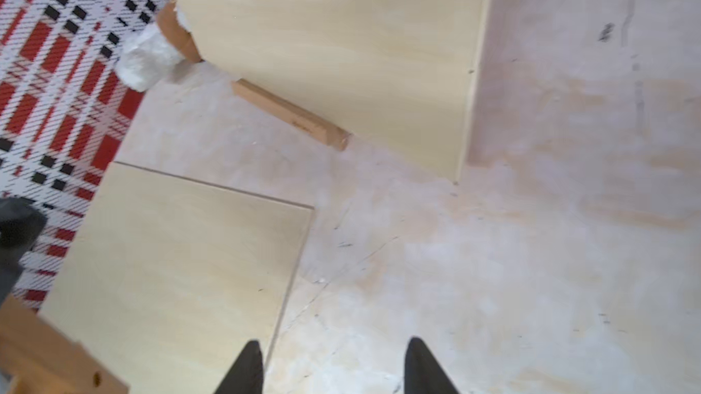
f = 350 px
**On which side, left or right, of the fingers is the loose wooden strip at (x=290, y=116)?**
Left

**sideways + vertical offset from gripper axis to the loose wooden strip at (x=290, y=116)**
4.7 centimeters to the left, then 4.9 centimeters down

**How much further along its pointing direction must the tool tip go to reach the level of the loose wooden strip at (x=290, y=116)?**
34.5 centimeters

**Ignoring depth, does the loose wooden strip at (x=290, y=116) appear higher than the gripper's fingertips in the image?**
Yes

